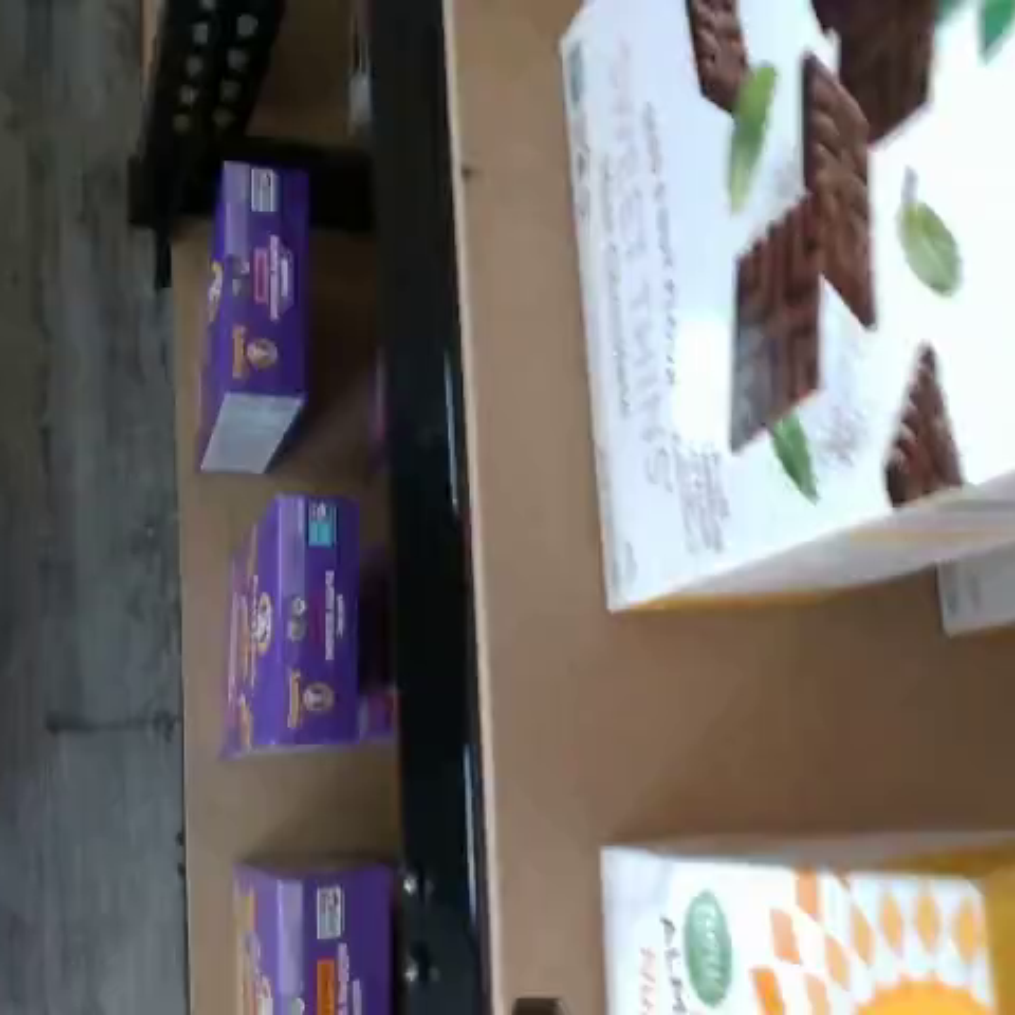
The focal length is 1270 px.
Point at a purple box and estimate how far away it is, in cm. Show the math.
Position in the image: (290, 622)
Opposite edges: (290, 744), (297, 493)
Span in the image = sqrt((297 - 290)^2 + (744 - 493)^2) = 251 px
Physical span ≈ 14.0 cm
Depth = focal length * physical span / span in the image = 1270 * 14.0 / 251 = 70.8 cm
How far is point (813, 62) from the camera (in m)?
0.209
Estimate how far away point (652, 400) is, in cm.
26.7
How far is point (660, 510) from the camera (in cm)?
26.4
